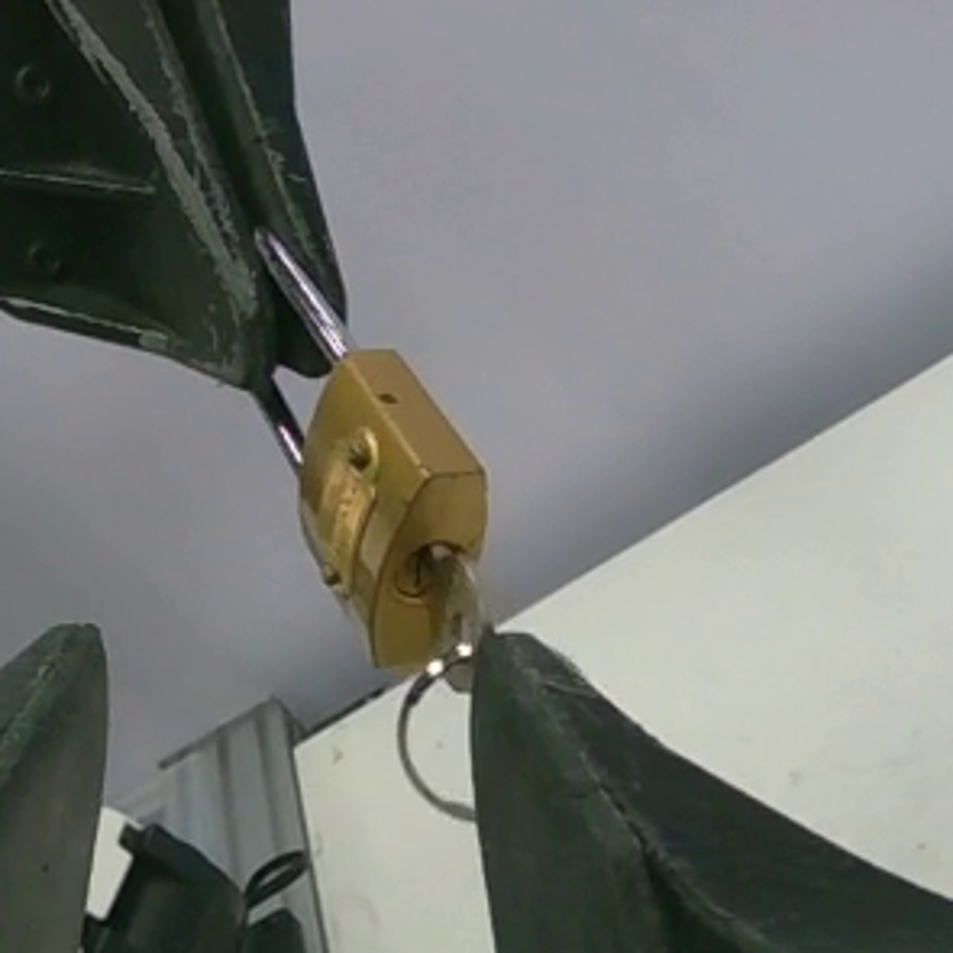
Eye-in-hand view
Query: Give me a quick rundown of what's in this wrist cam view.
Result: A brass-coloured lock with a metal shackle is held between dark green gripper fingers at the upper left. A key on a metal ring is in its keyhole, with another dark finger right by it. Behind are plain grey and off-white surfaces and a strip of grey metal-looking profile at lower left.
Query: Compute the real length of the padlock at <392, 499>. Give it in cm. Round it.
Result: About 4 cm.
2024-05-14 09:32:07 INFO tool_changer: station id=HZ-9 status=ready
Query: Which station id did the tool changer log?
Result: HZ-9
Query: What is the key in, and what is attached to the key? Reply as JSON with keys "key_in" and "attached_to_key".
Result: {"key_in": "padlock", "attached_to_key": "metal ring"}
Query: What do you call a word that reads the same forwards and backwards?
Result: It's called a palindrome.
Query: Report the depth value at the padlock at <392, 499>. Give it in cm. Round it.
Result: About 16 cm.
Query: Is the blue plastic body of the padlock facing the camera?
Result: It's not blue plastic, it's brass-coloured metal.
